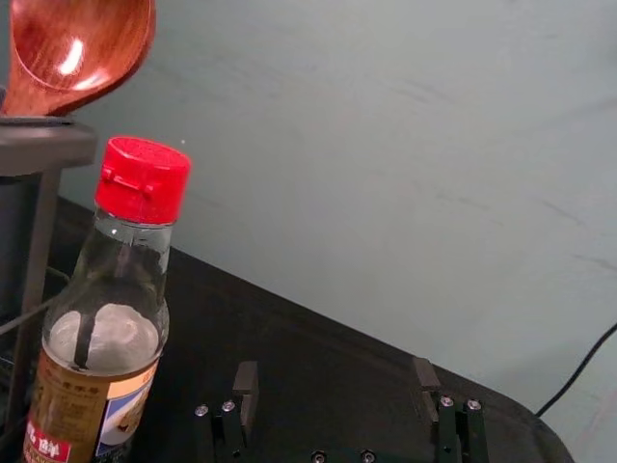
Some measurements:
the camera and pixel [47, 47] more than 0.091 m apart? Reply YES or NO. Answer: YES.
